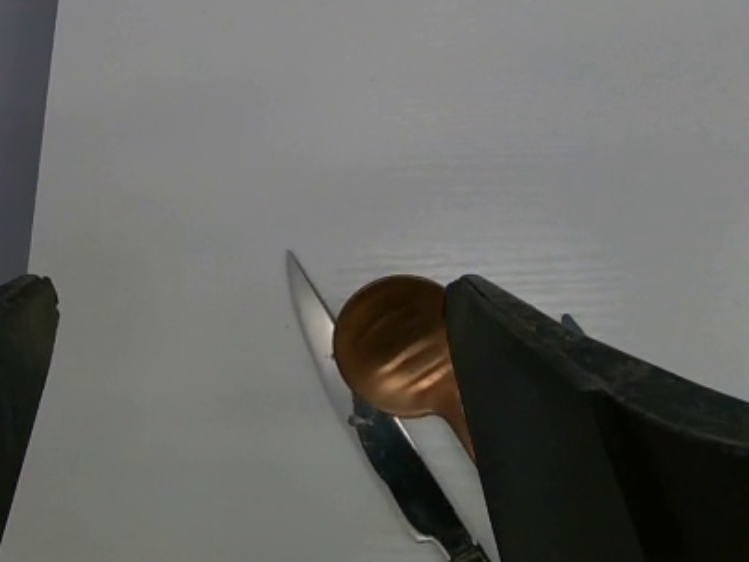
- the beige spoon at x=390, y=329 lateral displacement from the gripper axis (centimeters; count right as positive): +4.5
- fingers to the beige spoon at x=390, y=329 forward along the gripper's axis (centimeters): 3.8
